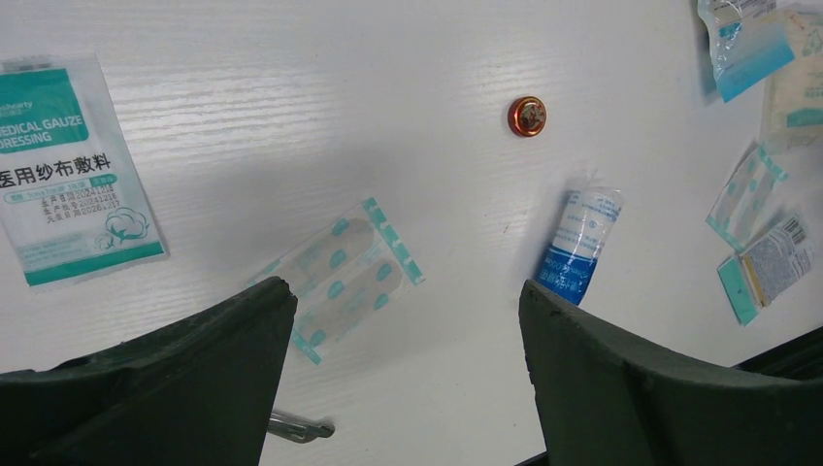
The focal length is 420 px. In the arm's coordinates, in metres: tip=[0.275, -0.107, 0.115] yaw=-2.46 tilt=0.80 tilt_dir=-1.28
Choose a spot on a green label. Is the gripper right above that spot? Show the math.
Green label: at (41, 116)
Going straight down, the gripper lands at: (343, 237)
Error right in the picture: about -0.135 m
Error up in the picture: about 0.063 m
Picture right, in the arm's axes = (cos(yaw), sin(yaw)) = (cos(-2.46), sin(-2.46)) = (-0.777, -0.630)
Picture up, in the arm's axes = (-sin(yaw), cos(yaw)) = (0.630, -0.777)
Move = error right * picture right + error up * picture up = -0.135 * (-0.777, -0.630) + 0.063 * (0.630, -0.777) = (0.145, 0.036) m
New position = tip + move = (0.275, -0.107) + (0.145, 0.036) = (0.420, -0.071) m
Length of the move = sqrt(0.145^2 + 0.036^2) = 0.149 m
Lined up (within 0.02 m)? 0.149 >= 0.02, so no
